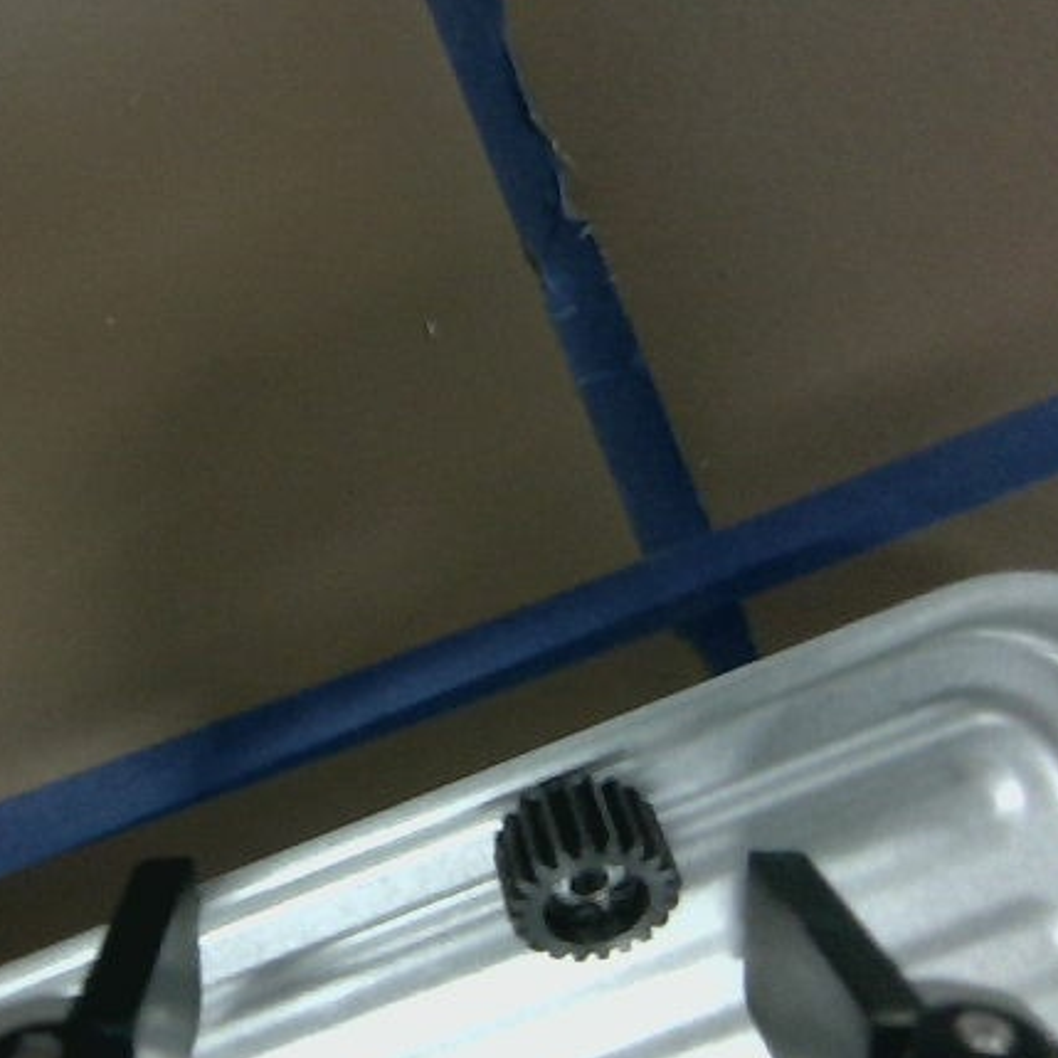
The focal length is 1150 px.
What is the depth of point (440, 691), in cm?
16.3
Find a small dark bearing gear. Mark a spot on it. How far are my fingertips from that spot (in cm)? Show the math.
Where the fingertips would meet: at (466, 903), depth ≈ 16.0 cm
Small dark bearing gear: at (588, 874), depth ≈ 14.7 cm
Ahead = object depth − fingertip depth = 14.7 − 16.0 = -1.3 cm
Right of the fingertips ≈ 1.5 cm
Down from the fingertips ≈ -0.8 cm
Straight-line distance = √(ahead² + right² + down²) = √((-1.3)² + 1.5² + (-0.8)²) = 2.1 cm
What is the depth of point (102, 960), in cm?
12.4
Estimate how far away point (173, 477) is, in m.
0.17
